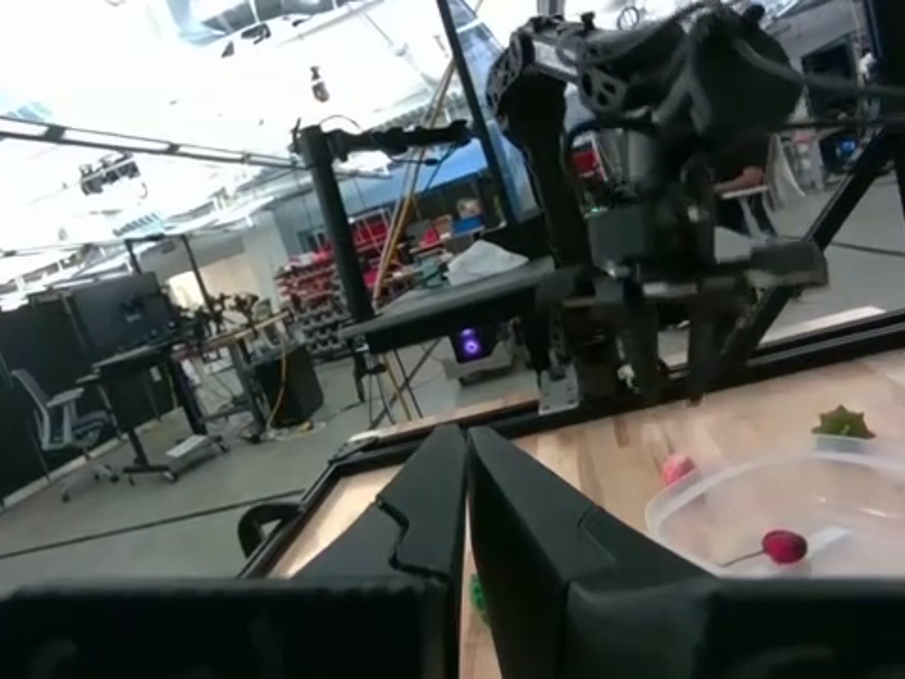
which way in the cam pic up or down so the jaws face the small red berry at (787, 547)
Reply in plain English. Down, as the camera sees it.
Is the tool tip left of the small red berry at (787, 547)? Yes
